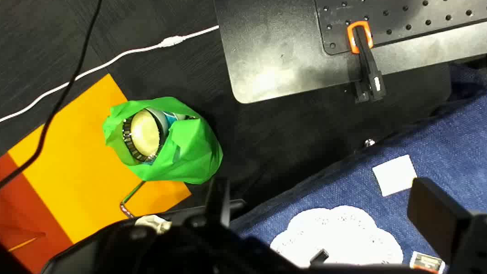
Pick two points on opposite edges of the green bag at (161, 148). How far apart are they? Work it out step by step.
Actual size ≈ 31.2 cm
Endpoints: (160, 180), (165, 97)
Size in the image = √((165 - 160)² + (180 - 97)²) = 83 px
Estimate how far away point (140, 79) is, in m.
1.34
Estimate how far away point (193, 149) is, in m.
1.09
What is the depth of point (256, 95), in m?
0.50
